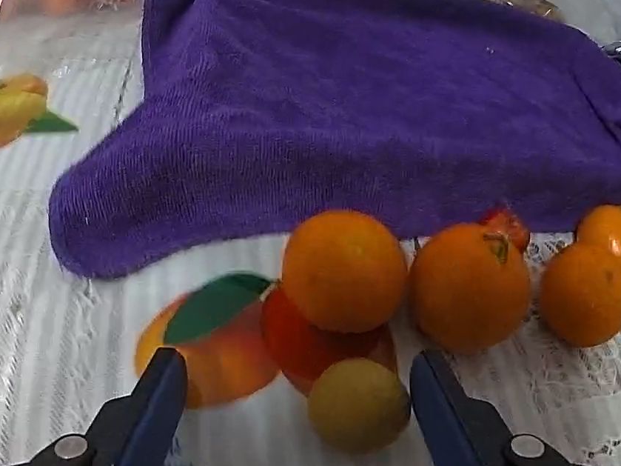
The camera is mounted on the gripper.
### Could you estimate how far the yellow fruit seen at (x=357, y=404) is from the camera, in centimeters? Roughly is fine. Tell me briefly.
The distance from the camera to the yellow fruit seen at (x=357, y=404) is 11 centimeters.

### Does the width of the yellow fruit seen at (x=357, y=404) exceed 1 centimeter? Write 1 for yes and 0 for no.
1

